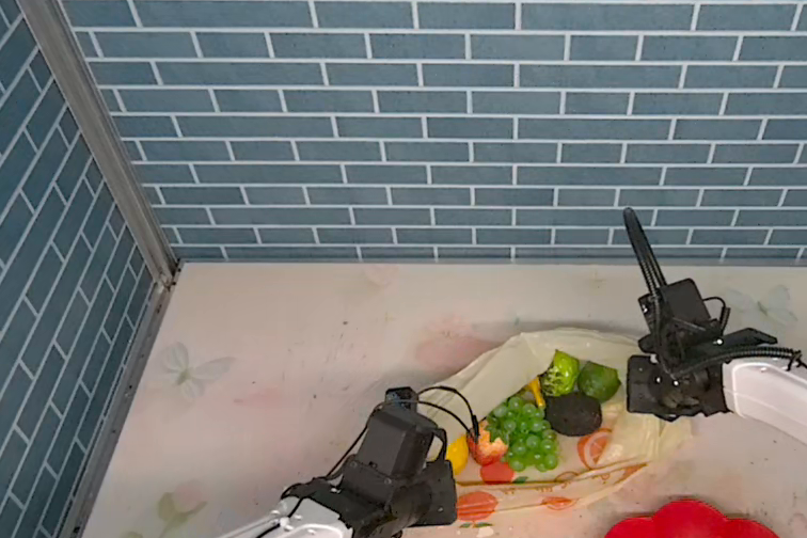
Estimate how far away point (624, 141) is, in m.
1.099
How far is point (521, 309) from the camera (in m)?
1.188
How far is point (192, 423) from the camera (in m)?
1.058
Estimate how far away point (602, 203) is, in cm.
118.8
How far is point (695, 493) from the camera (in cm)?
98.4
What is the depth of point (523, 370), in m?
0.963
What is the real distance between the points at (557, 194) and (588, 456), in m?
0.400
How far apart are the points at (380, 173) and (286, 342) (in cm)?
28.0
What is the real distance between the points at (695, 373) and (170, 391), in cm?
72.9
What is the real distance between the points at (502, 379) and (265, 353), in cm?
37.8
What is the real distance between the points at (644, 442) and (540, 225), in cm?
40.0
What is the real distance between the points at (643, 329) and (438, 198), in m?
0.470
